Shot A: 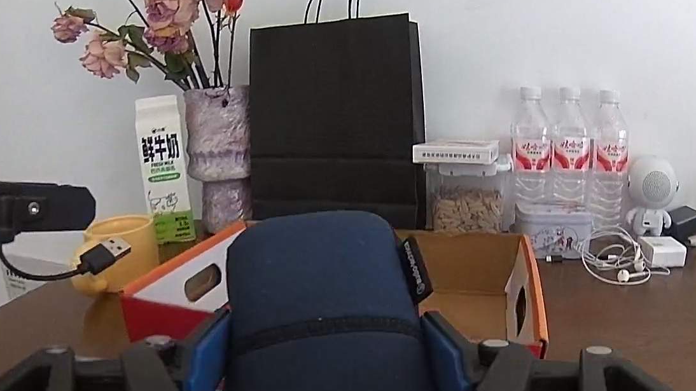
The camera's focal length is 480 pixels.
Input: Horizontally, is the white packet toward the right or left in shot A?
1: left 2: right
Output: 1
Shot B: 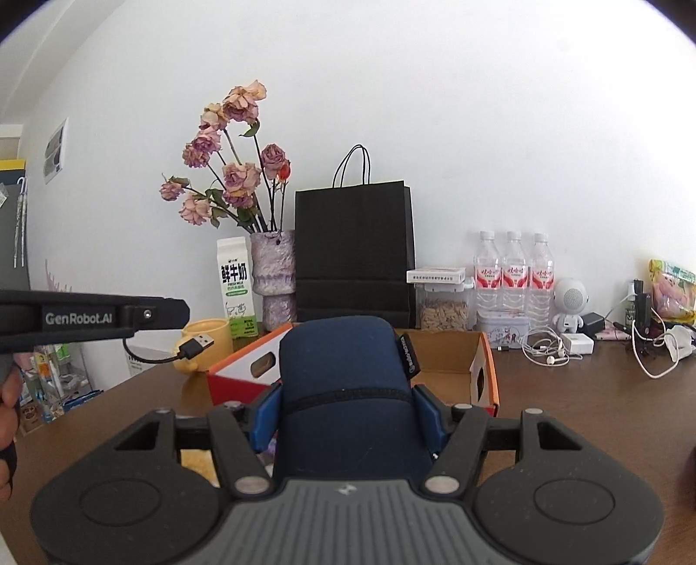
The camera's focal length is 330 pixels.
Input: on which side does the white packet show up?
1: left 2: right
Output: 1
